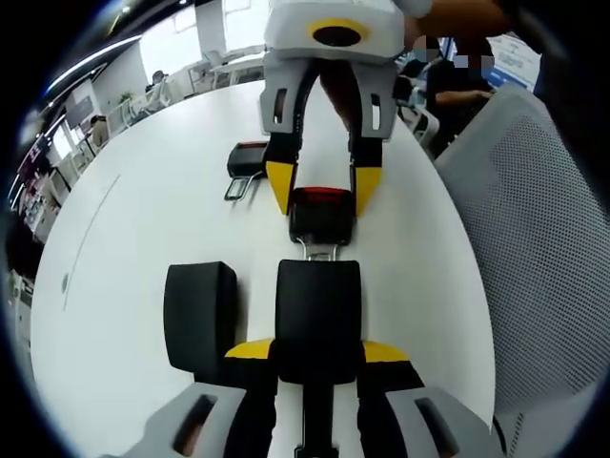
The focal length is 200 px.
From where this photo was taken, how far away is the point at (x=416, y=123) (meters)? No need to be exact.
The depth is 0.83m.

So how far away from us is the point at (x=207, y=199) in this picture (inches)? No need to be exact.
Around 8in.

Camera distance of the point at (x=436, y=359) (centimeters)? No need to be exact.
It's roughly 12cm from the lens.

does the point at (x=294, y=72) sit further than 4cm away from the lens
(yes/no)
yes

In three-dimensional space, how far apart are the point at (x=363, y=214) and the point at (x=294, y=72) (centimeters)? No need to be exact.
Around 14cm.

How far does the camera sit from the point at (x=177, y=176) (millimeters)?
Somewhere near 226mm.

